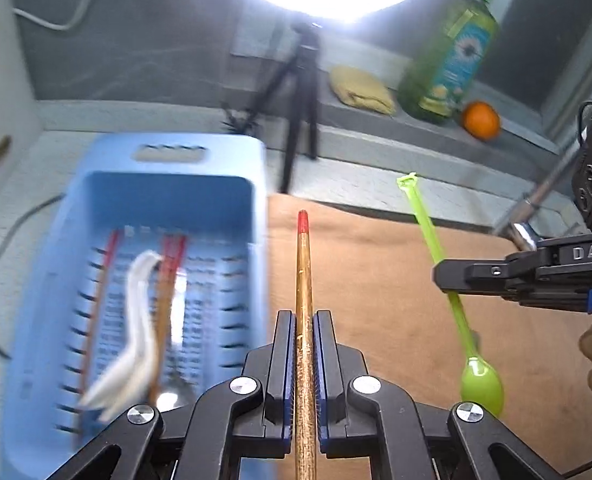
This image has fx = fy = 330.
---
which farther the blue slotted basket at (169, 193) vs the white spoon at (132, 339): blue slotted basket
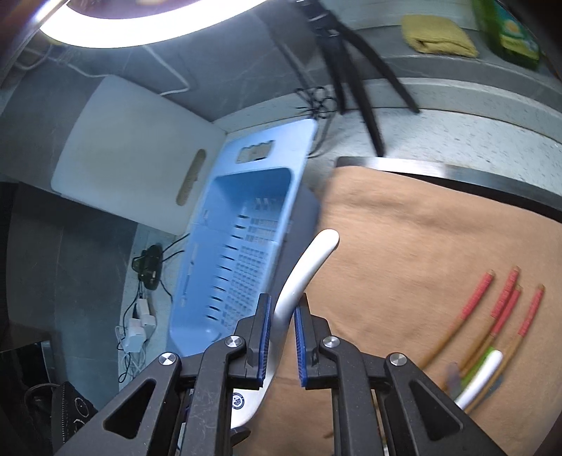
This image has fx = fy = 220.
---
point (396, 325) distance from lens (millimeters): 155
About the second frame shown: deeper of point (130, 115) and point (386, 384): point (130, 115)
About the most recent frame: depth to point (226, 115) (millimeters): 419
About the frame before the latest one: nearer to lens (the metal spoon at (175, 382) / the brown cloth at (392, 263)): metal spoon
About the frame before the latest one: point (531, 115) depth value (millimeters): 585
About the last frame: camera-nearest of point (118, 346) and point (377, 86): point (377, 86)
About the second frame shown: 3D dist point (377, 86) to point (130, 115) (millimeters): 465
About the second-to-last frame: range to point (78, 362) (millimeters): 214
